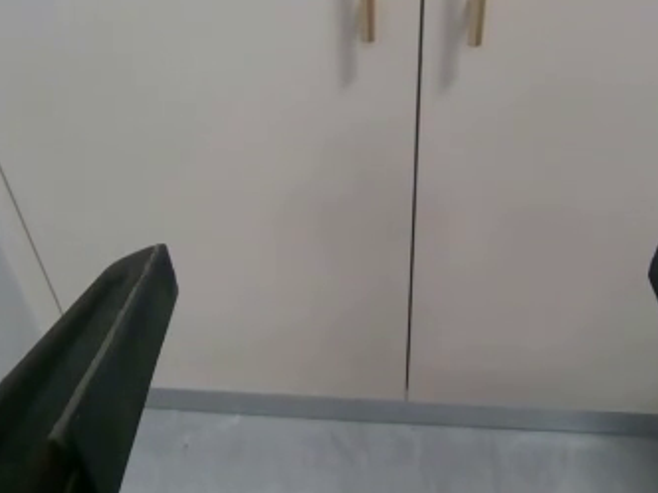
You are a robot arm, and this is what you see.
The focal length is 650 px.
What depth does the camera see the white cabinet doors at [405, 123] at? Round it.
~22 inches.
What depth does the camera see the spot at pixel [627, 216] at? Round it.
~23 inches.
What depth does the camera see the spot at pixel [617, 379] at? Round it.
~29 inches.
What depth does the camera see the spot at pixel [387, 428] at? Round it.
~35 inches.
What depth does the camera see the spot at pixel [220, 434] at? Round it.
~36 inches.
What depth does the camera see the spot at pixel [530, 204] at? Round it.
~24 inches.
